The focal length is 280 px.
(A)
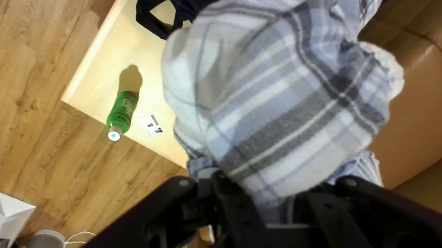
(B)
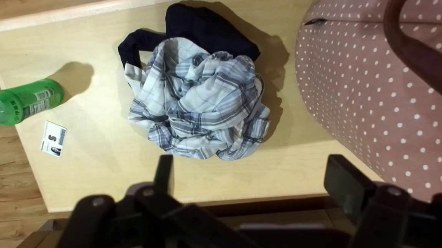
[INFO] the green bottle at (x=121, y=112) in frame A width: 2.4 in
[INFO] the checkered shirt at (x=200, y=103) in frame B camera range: 19.6 in
